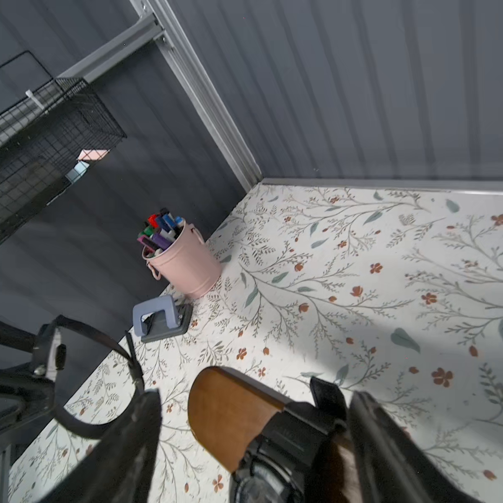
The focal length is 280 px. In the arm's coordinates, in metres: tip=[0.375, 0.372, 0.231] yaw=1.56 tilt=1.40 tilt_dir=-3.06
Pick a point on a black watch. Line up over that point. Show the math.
Black watch: at (274, 475)
Spot straight below the gripper: (315, 461)
Gap right in the image ≈ -0.019 m
Gap up in the image ≈ -0.002 m
Image right, in the arm's axes = (cos(yaw), sin(yaw)) = (cos(1.56), sin(1.56)) = (0.011, 1.000)
Image up, in the arm's axes = (-sin(yaw), cos(yaw)) = (-1.000, 0.011)
Move = gap right × image right + gap up × image up = -0.019 × (0.011, 1.000) + (-0.002) × (-1.000, 0.011) = (0.002, -0.019) m
New position = tip + move = (0.375, 0.372) + (0.002, -0.019) = (0.377, 0.353) m
Length of the move = √(0.002² + (-0.019)²) = 0.019 m
Lined up before the move (within 0.02 m)? 0.019 < 0.02, so yes
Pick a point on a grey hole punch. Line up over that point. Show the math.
Grey hole punch: at (168, 320)
Spot straight below the gripper: (315, 461)
Gap right in the image ≈ -0.271 m
Gap up in the image ≈ 0.263 m
Image right, in the arm's axes = (cos(yaw), sin(yaw)) = (cos(1.56), sin(1.56)) = (0.011, 1.000)
Image up, in the arm's axes = (-sin(yaw), cos(yaw)) = (-1.000, 0.011)
Move = gap right × image right + gap up × image up = -0.271 × (0.011, 1.000) + 0.263 × (-1.000, 0.011) = (-0.266, -0.268) m
New position = tip + move = (0.375, 0.372) + (-0.266, -0.268) = (0.109, 0.104) m
Length of the move = √((-0.266)² + (-0.268)²) = 0.378 m
Lined up before the move (within 0.02 m)? 0.378 ≥ 0.02, so no
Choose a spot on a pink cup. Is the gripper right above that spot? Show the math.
Pink cup: at (187, 264)
Spot straight below the gripper: (315, 461)
Gap right in the image ≈ -0.215 m
Gap up in the image ≈ 0.325 m
Image right, in the arm's axes = (cos(yaw), sin(yaw)) = (cos(1.56), sin(1.56)) = (0.011, 1.000)
Image up, in the arm's axes = (-sin(yaw), cos(yaw)) = (-1.000, 0.011)
Move = gap right × image right + gap up × image up = -0.215 × (0.011, 1.000) + 0.325 × (-1.000, 0.011) = (-0.327, -0.211) m
New position = tip + move = (0.375, 0.372) + (-0.327, -0.211) = (0.048, 0.161) m
Length of the move = √((-0.327)² + (-0.211)²) = 0.389 m
Lined up (within 0.02 m)? 0.389 ≥ 0.02, so no
